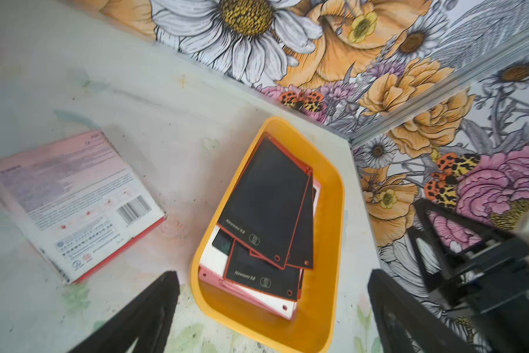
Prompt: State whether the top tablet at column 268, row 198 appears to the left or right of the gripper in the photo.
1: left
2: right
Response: 1

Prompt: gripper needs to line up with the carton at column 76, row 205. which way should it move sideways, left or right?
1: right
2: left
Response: 2

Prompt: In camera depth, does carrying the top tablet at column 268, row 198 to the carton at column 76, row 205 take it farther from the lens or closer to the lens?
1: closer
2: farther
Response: 1

